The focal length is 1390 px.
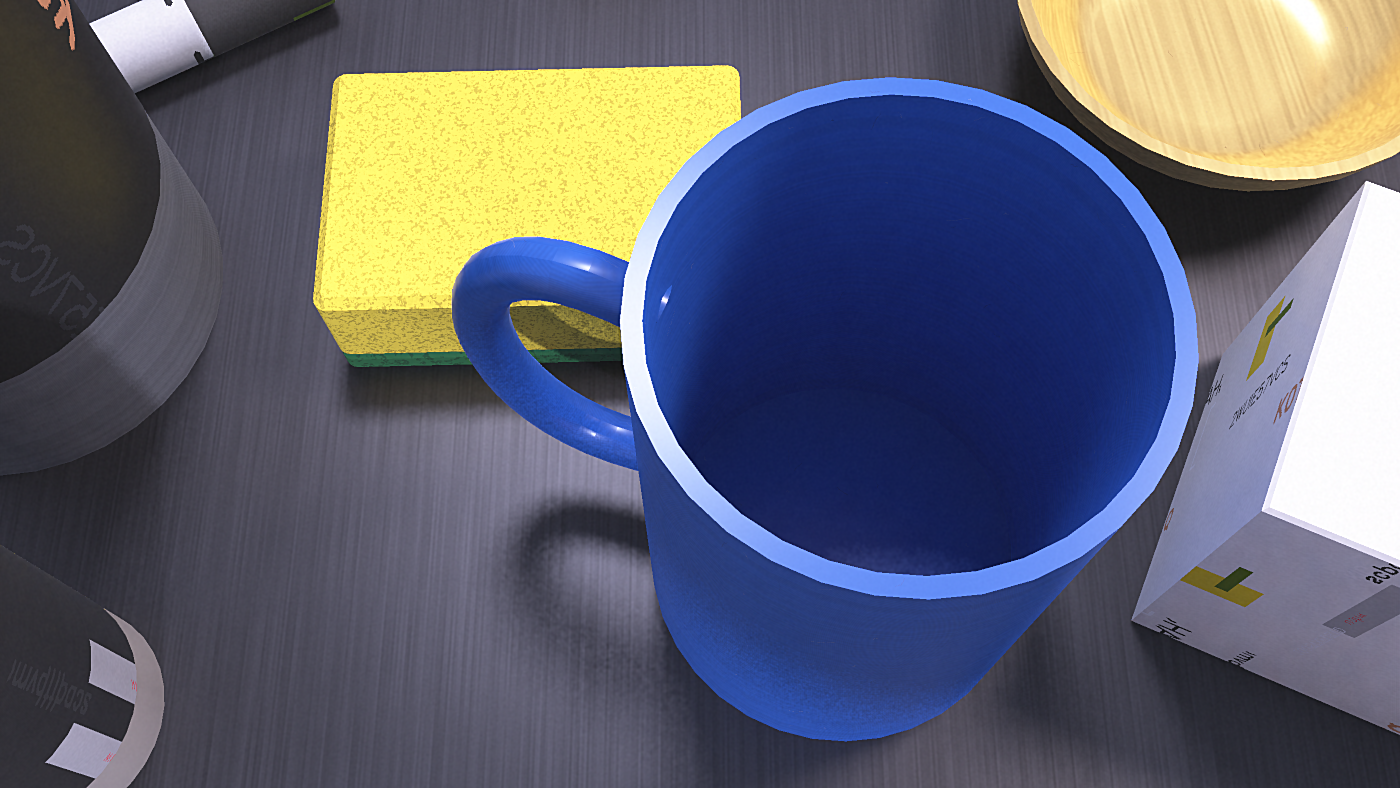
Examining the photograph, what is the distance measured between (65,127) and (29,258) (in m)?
0.024

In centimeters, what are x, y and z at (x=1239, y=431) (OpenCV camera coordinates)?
(10.1, 0.7, 26.0)

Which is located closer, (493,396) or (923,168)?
(923,168)

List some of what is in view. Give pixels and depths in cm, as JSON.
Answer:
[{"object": "battery", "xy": [188, 32], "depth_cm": 32.9}]

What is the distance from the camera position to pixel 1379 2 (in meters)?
0.331

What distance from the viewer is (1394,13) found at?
1.076ft

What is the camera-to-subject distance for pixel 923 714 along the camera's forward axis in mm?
265

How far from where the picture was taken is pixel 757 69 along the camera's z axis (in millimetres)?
342

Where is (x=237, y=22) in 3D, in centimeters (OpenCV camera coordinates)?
(-11.0, -8.9, 33.3)

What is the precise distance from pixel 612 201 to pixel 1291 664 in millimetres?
164

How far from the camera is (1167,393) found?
0.187 metres

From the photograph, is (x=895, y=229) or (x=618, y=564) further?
(x=618, y=564)

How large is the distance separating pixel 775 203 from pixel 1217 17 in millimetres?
176

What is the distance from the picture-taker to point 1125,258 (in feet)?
0.662

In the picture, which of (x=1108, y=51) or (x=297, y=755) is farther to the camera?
(x=1108, y=51)

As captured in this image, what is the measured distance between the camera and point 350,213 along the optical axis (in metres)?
0.291

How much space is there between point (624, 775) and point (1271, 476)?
0.135 metres

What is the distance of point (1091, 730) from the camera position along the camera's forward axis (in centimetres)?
28.0
